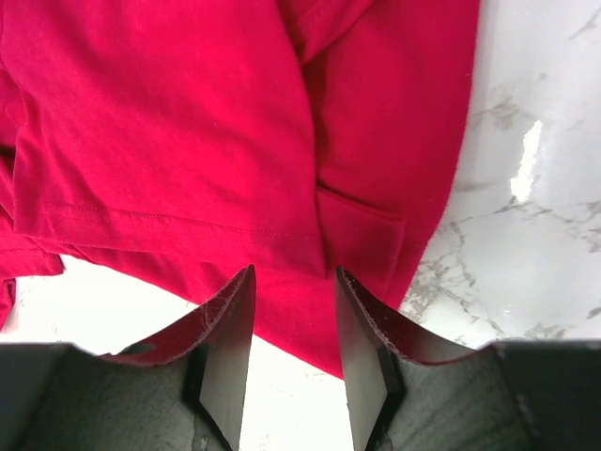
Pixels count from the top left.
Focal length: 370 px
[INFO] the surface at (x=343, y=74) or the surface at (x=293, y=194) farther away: The surface at (x=293, y=194)
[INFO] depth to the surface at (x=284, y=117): 5.2 inches
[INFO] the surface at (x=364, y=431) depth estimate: 3.2 inches
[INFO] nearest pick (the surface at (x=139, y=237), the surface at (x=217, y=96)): The surface at (x=217, y=96)
